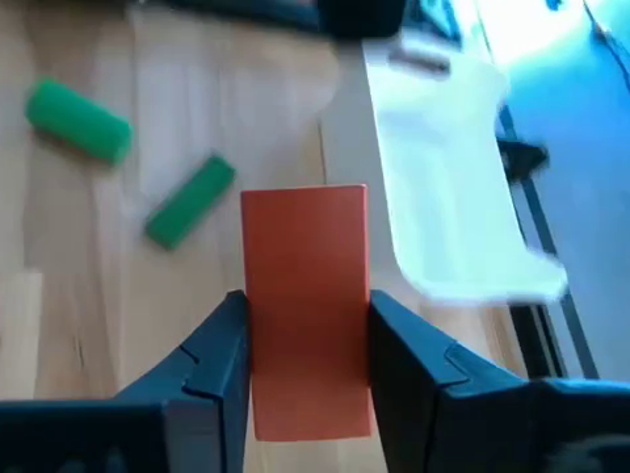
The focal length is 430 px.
In a left-right flipped copy of this picture, which side would the green block at (185, 205) be on relative to the red-orange bar, left or right? Answer: right
If one person said the red-orange bar is left of the green block at (185, 205) and another said the green block at (185, 205) is left of the red-orange bar, which claim would be wrong, the second claim or the first claim? Answer: the first claim
Someone says the red-orange bar is farther from the camera than the green block at (185, 205). Are they right? Answer: no
Moving at the same steady speed straight from the camera, which could the gripper reach first, the red-orange bar or the green block at (185, 205)? Answer: the red-orange bar
